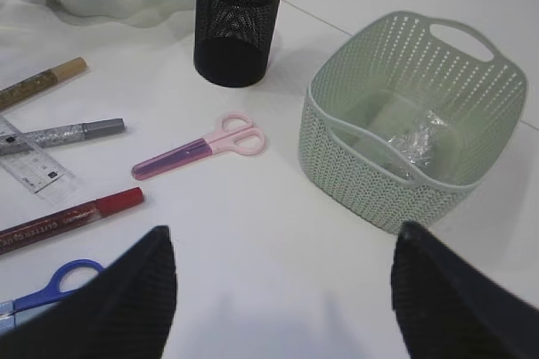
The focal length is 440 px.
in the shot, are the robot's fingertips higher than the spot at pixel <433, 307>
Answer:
Yes.
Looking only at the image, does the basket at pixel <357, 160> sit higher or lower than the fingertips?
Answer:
Higher.
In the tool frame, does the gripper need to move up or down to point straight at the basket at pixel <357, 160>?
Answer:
Down.
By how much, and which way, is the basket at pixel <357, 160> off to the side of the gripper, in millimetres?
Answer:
59 millimetres right.
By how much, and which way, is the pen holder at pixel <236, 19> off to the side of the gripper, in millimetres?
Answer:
35 millimetres left.
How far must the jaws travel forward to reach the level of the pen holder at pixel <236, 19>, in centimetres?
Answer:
Approximately 31.0 centimetres.
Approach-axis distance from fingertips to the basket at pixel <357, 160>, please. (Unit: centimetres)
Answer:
Approximately 18.7 centimetres.
